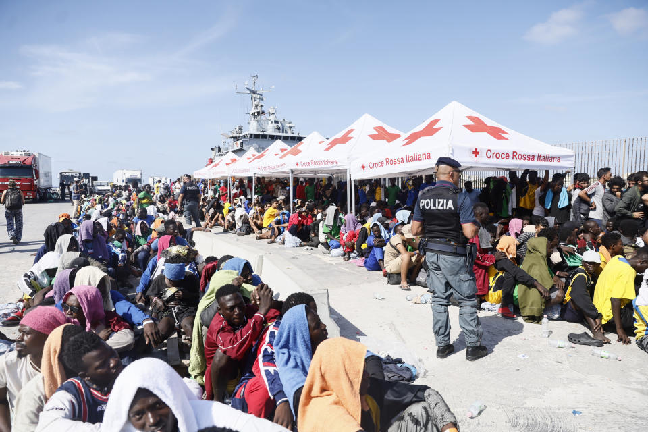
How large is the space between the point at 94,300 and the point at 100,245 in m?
3.44

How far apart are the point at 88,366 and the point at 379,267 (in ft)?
19.3

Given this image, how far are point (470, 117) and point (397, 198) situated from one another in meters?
5.62

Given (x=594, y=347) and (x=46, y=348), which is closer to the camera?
(x=46, y=348)

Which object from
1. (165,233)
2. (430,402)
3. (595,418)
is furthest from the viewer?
(165,233)

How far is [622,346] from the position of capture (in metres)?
3.93

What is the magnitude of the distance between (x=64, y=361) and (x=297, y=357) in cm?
140

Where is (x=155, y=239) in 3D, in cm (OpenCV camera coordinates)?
(-305, 42, 701)

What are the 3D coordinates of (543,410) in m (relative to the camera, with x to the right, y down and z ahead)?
(1.65, 1.46, 2.92)

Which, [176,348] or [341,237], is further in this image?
[341,237]

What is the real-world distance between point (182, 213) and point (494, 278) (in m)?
15.6

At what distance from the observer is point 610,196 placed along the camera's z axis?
20.6 feet

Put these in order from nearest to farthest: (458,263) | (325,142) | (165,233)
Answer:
1. (458,263)
2. (165,233)
3. (325,142)

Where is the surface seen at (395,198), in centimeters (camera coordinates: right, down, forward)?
(230, -56, 1249)

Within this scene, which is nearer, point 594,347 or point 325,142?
point 594,347

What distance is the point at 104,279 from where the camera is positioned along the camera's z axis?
12.8 ft

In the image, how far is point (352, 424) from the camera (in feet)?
6.63

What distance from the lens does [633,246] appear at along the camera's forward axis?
5.09 metres

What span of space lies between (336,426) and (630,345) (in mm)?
3618

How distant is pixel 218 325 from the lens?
10.2 feet

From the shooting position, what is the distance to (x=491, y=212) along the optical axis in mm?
8961

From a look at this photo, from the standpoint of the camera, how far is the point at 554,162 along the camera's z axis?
6801mm

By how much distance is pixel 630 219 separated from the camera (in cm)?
581
